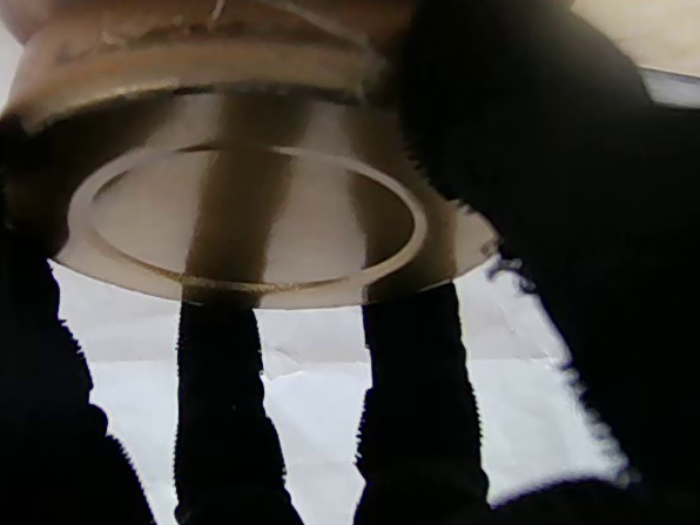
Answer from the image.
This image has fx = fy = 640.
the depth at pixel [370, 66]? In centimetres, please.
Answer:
Pixel [370, 66] lies at roughly 8 centimetres from the camera.
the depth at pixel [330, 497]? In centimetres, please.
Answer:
From the lens, pixel [330, 497] is about 39 centimetres away.
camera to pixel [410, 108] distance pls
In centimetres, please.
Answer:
Pixel [410, 108] has a depth from the camera of 8 centimetres.
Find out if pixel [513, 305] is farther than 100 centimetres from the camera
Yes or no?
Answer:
No.
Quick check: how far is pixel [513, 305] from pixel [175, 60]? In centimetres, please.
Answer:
Pixel [513, 305] and pixel [175, 60] sit about 44 centimetres from each other.
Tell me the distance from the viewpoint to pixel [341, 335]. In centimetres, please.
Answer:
Relative to the camera, pixel [341, 335] sits at a depth of 43 centimetres.
